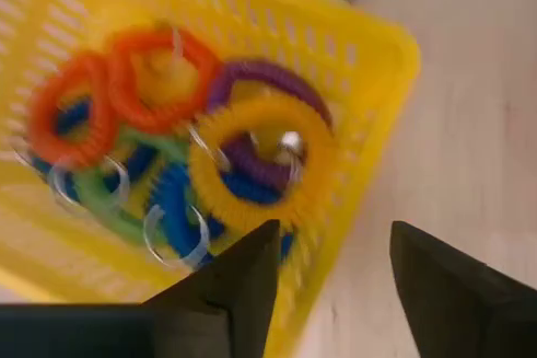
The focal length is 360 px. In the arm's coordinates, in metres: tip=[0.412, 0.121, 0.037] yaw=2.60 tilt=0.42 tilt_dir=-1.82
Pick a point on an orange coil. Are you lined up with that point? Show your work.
Orange coil: pixel (82, 153)
Going straight down, the gripper lands at: (346, 219)
Error right in the picture: about -0.105 m
Error up in the picture: about 0.027 m
Picture right, in the arm's axes = (cos(yaw), sin(yaw)) = (cos(2.60), sin(2.60)) = (-0.857, 0.516)
Picture up, in the arm's axes = (-sin(yaw), cos(yaw)) = (-0.516, -0.857)
Move = error right * picture right + error up * picture up = -0.105 * (-0.857, 0.516) + 0.027 * (-0.516, -0.857) = (0.076, -0.077) m
New position = tip + move = (0.412, 0.121) + (0.076, -0.077) = (0.488, 0.044) m
Length of the move = sqrt(0.076^2 + (-0.077)^2) = 0.108 m
Lined up (within 0.02 m)? 0.108 >= 0.02, so no
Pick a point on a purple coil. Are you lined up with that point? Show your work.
Purple coil: pixel (259, 70)
Going straight down, the gripper lands at: (346, 219)
Error right in the picture: about -0.033 m
Error up in the picture: about 0.058 m
Picture right, in the arm's axes = (cos(yaw), sin(yaw)) = (cos(2.60), sin(2.60)) = (-0.857, 0.516)
Picture up, in the arm's axes = (-sin(yaw), cos(yaw)) = (-0.516, -0.857)
Move = error right * picture right + error up * picture up = -0.033 * (-0.857, 0.516) + 0.058 * (-0.516, -0.857) = (-0.002, -0.067) m
New position = tip + move = (0.412, 0.121) + (-0.002, -0.067) = (0.410, 0.054) m
Length of the move = sqrt((-0.002)^2 + (-0.067)^2) = 0.067 m
Lined up (within 0.02 m)? 0.067 >= 0.02, so no
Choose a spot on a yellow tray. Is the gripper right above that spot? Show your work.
Yellow tray: pixel (35, 15)
Going straight down, the gripper lands at: (346, 219)
Error right in the picture: about -0.140 m
Error up in the picture: about 0.092 m
Picture right, in the arm's axes = (cos(yaw), sin(yaw)) = (cos(2.60), sin(2.60)) = (-0.857, 0.516)
Picture up, in the arm's axes = (-sin(yaw), cos(yaw)) = (-0.516, -0.857)
Move = error right * picture right + error up * picture up = -0.140 * (-0.857, 0.516) + 0.092 * (-0.516, -0.857) = (0.073, -0.151) m
New position = tip + move = (0.412, 0.121) + (0.073, -0.151) = (0.485, -0.030) m
Length of the move = sqrt(0.073^2 + (-0.151)^2) = 0.168 m
Lined up (within 0.02 m)? 0.168 >= 0.02, so no
